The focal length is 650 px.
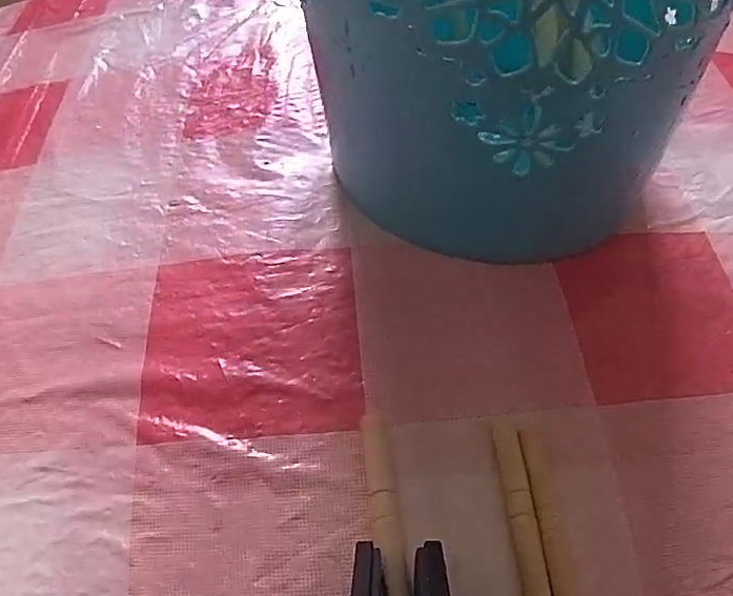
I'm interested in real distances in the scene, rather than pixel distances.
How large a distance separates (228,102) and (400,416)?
0.453 feet

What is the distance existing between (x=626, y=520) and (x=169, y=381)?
111 mm

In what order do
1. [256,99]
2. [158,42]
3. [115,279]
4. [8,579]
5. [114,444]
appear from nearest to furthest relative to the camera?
[8,579], [114,444], [115,279], [256,99], [158,42]

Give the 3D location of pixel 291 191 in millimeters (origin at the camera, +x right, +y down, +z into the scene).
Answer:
(-22, -32, 193)

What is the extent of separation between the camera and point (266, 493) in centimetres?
13.3

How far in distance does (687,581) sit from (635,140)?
0.335 ft

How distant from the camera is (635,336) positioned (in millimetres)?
158

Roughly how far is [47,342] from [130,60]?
0.465ft

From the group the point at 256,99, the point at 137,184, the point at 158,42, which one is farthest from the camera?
the point at 158,42

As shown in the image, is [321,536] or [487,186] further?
[487,186]

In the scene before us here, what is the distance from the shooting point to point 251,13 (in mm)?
266

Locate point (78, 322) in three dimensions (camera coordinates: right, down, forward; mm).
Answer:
(-78, 5, 164)

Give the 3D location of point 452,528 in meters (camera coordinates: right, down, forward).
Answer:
(0.018, 0.048, 0.128)

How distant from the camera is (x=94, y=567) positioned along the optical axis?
12.2cm

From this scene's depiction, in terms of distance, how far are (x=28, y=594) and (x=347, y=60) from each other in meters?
0.140

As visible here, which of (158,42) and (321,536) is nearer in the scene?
(321,536)

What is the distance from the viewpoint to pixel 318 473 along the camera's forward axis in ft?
0.448

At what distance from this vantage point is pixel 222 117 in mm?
218

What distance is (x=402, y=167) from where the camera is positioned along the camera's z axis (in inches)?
6.28

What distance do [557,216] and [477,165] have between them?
2.7 cm

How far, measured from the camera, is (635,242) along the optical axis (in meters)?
0.179

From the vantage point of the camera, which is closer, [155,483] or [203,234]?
[155,483]

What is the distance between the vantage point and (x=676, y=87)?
0.133 meters
